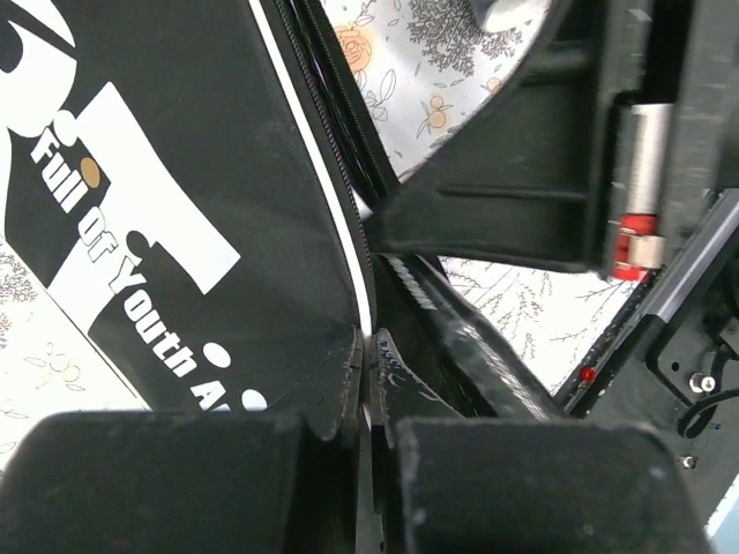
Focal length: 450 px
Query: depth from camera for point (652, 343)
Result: about 30.2 centimetres
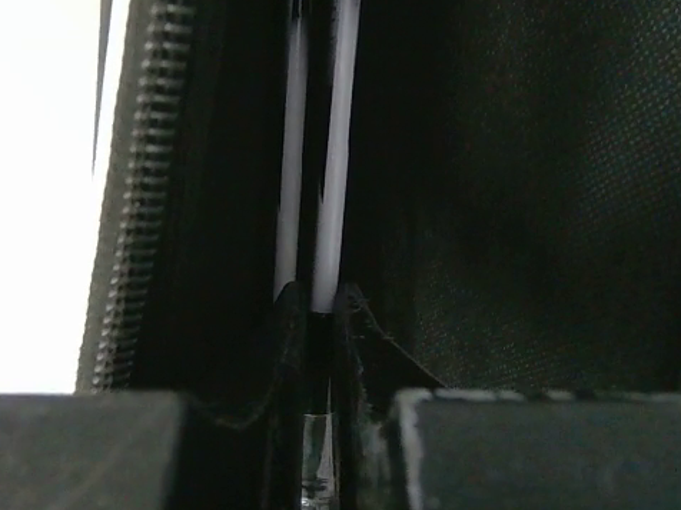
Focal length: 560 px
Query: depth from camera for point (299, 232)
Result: about 14.1 centimetres
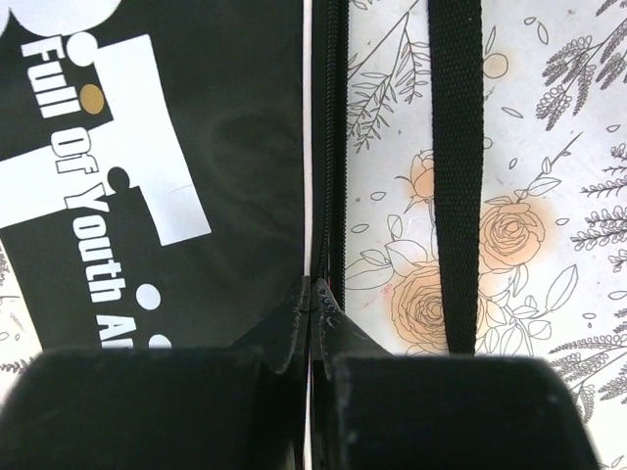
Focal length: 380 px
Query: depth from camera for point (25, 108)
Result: about 16.0 centimetres
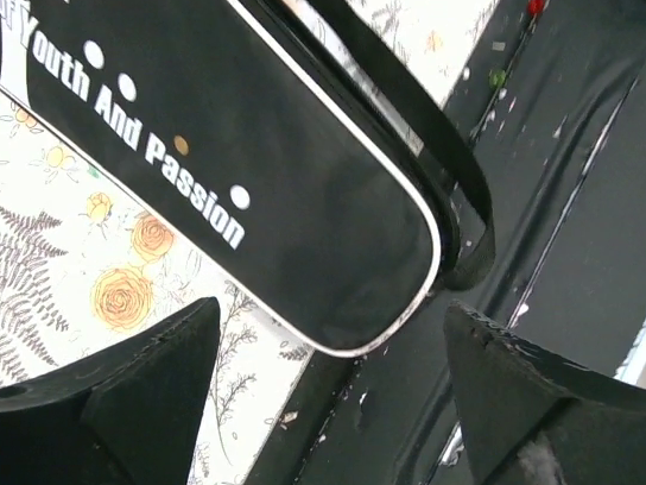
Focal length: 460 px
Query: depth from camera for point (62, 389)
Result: about 7.6 centimetres
